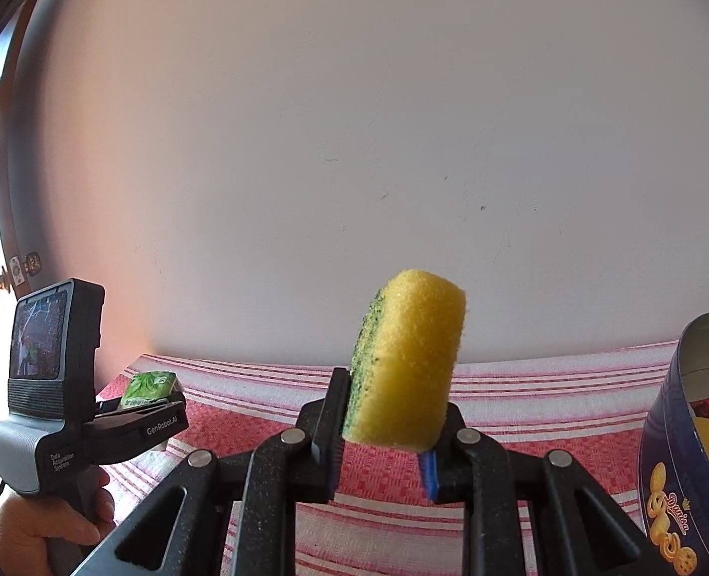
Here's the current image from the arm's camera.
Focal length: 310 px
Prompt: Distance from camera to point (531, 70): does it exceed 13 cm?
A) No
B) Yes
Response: B

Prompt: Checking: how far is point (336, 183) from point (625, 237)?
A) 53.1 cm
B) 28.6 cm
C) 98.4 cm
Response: B

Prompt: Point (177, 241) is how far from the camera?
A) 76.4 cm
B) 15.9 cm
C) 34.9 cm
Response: C

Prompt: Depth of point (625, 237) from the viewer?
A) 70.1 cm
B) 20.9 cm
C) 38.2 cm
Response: B

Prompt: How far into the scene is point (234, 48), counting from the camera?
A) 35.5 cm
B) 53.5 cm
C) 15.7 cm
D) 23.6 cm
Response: D

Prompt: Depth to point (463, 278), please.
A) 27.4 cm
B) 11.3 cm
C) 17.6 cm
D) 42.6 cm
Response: A

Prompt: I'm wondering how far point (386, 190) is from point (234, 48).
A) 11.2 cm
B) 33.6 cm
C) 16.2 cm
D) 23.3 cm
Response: D

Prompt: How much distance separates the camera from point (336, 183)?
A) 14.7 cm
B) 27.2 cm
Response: B

